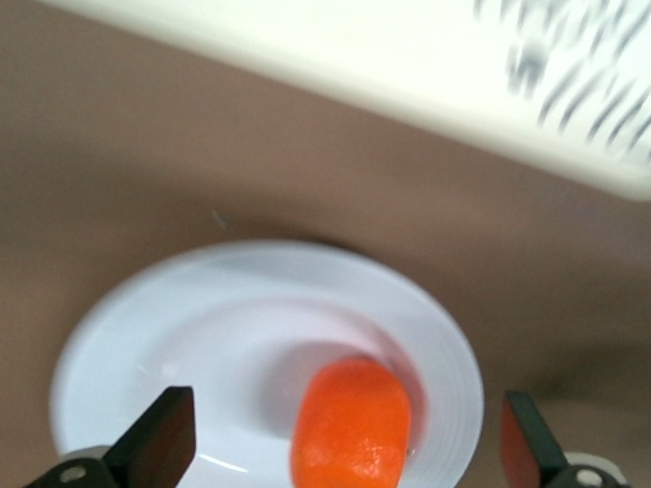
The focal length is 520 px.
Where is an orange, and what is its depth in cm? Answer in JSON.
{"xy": [352, 431], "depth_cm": 24.0}
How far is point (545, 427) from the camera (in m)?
0.127
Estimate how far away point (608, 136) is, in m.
0.257
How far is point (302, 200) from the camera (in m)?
0.255
